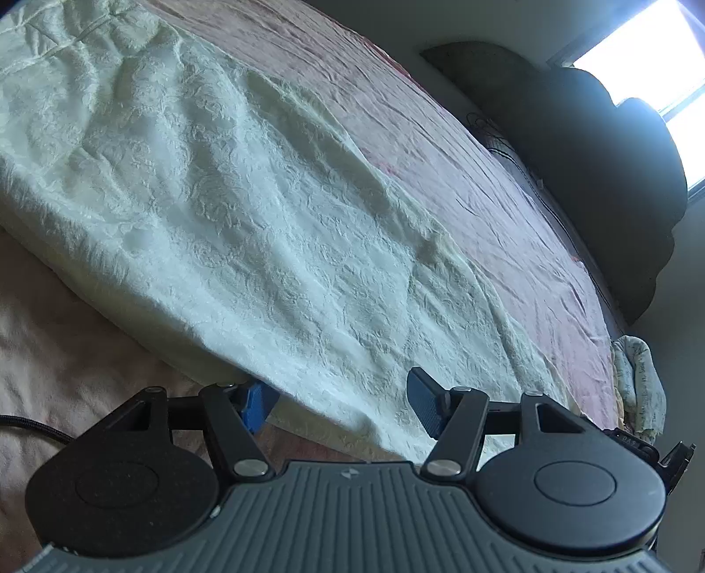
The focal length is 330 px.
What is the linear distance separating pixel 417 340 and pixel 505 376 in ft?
0.380

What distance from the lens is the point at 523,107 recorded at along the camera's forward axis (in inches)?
41.29

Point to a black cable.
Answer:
(31, 428)

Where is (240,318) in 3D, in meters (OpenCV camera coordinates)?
(-0.047, 0.009, 0.137)

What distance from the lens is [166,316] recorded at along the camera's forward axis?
0.110 m

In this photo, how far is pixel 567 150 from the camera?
3.612 ft

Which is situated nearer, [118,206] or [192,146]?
[118,206]

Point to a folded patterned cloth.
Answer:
[639,379]

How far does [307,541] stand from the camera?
4.1 centimetres

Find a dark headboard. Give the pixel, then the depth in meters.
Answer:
(617, 176), 1.071 meters

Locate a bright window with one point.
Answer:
[661, 57]

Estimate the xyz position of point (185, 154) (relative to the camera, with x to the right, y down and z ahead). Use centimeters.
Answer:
(-9.3, -8.0, 15.7)

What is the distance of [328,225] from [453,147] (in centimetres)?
37.7

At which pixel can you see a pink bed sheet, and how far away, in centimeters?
[507, 212], 51.7 centimeters

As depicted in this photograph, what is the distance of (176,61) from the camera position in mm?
170

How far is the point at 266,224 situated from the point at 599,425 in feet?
2.039

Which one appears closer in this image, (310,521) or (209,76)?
(310,521)

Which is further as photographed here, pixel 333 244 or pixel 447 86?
pixel 447 86

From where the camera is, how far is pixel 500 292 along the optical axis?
1.151ft

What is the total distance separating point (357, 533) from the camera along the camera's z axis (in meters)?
0.043

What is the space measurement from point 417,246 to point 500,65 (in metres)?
1.250

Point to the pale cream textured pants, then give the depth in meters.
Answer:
(247, 229), 0.155 meters

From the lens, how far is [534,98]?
3.292 ft
